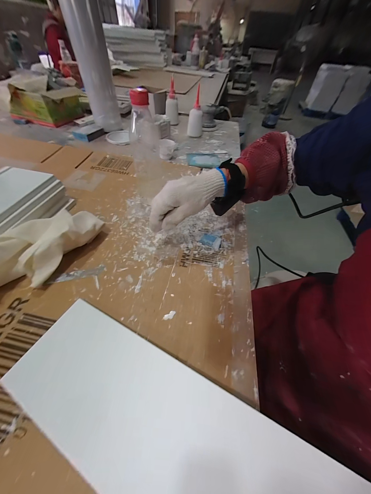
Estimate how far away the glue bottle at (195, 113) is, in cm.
73.5
